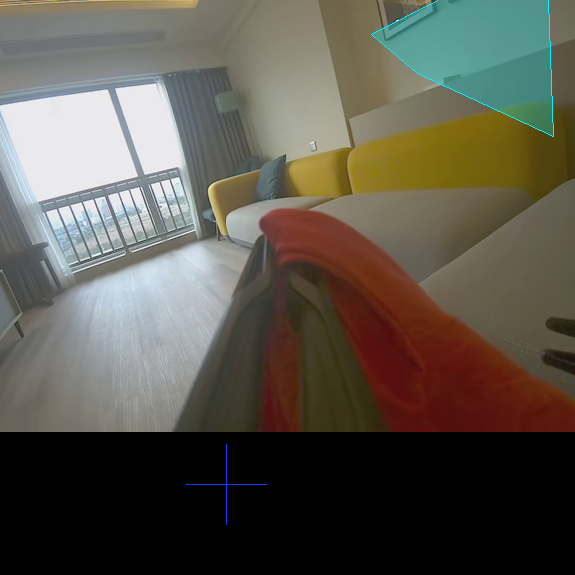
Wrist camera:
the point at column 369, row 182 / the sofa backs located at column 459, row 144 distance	65 cm
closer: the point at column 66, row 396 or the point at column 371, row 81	the point at column 66, row 396
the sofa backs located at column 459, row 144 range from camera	136 cm
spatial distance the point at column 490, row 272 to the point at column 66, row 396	164 cm
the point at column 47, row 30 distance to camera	254 cm
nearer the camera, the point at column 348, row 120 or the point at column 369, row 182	the point at column 369, row 182
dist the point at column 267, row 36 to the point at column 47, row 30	204 cm
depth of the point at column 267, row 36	294 cm
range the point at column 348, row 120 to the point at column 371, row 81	43 cm
